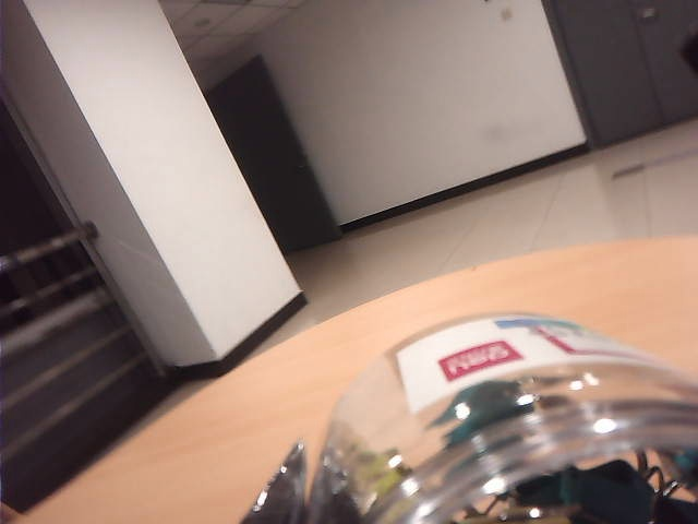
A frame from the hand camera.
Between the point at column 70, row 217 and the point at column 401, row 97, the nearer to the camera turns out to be the point at column 70, row 217.
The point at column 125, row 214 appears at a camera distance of 2.9 m.
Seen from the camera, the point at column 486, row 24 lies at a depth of 4.3 m.
